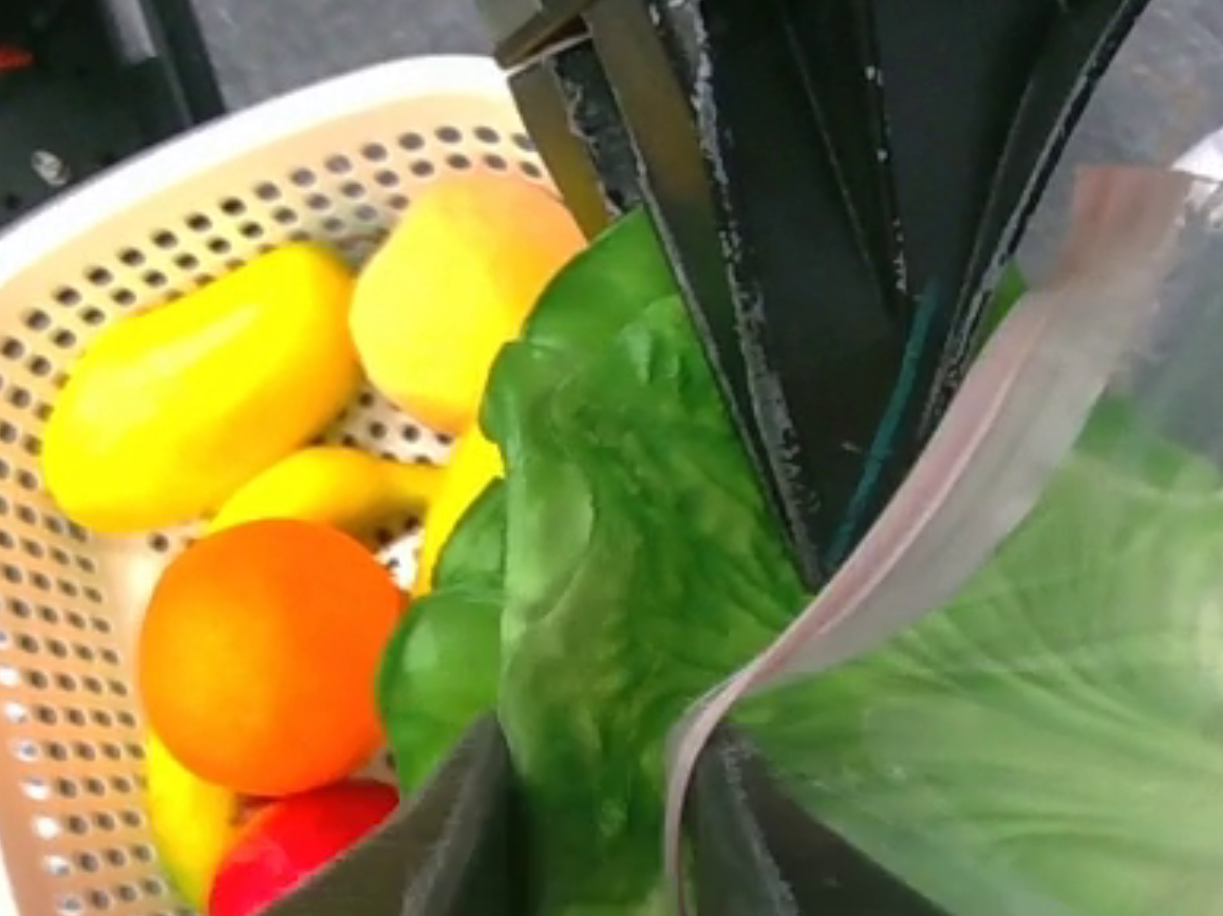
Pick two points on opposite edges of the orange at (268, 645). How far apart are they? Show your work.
Real size ≈ 7.3 cm
Opposite edges: (245, 790), (288, 521)
Apparent size = √((288 − 245)² + (790 − 521)²) = 272 px
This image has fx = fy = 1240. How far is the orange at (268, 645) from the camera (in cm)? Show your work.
Depth = focal length × real size ÷ apparent size = 1240 × 7.3 ÷ 272 = 33.3 cm
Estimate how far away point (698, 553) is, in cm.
16.4
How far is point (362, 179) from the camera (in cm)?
37.9
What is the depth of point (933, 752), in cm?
18.0
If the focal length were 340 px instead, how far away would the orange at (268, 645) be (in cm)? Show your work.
Depth = focal length × real size ÷ apparent size = 340 × 7.3 ÷ 272 = 9.1 cm
